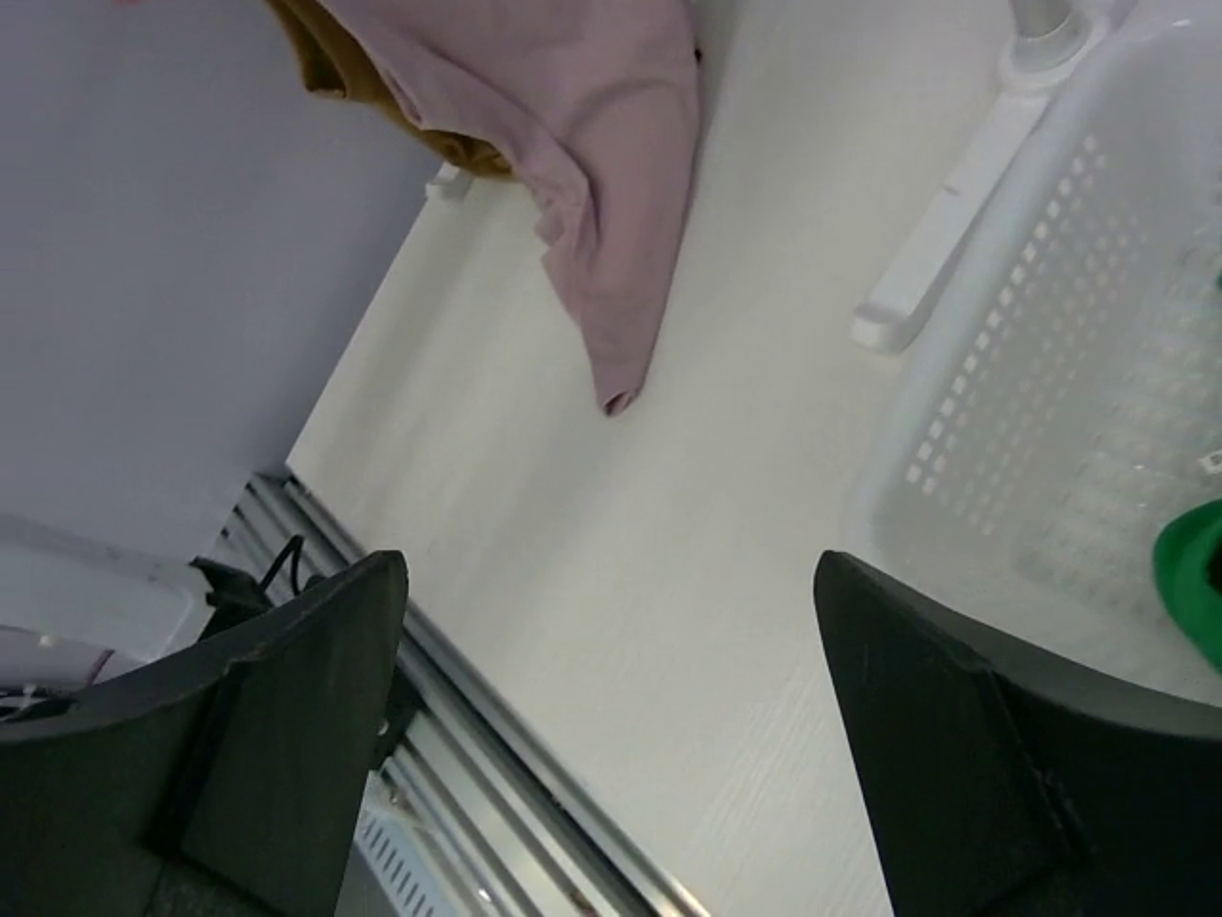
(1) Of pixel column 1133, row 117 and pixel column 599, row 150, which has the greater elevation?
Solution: pixel column 1133, row 117
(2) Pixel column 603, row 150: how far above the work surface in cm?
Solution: 4.2
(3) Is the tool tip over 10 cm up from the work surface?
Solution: Yes
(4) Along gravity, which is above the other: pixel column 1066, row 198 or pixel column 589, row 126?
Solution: pixel column 1066, row 198
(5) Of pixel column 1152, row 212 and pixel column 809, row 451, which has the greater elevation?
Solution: pixel column 1152, row 212
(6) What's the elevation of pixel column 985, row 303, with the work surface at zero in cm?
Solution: 9.8
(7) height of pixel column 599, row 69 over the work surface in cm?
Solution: 8.1
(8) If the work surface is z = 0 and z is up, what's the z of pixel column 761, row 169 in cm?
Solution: 0.0
